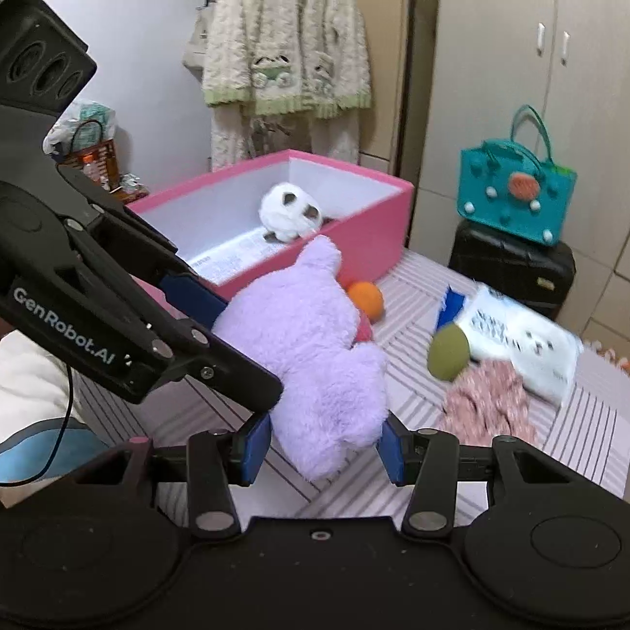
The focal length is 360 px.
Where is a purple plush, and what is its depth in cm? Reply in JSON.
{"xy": [291, 320], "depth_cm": 15.2}
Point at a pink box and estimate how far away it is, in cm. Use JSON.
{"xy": [213, 209], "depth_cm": 43.3}
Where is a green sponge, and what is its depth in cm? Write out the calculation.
Location: (448, 353)
Edges: (429, 372), (465, 334)
Span in the image = sqrt((465 - 429)^2 + (372 - 334)^2) = 52 px
Actual span ≈ 4.8 cm
Distance = focal length * actual span / span in the image = 360 * 4.8 / 52 = 33.2 cm
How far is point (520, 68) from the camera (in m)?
0.680
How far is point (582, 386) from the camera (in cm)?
31.6
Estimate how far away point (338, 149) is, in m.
1.250
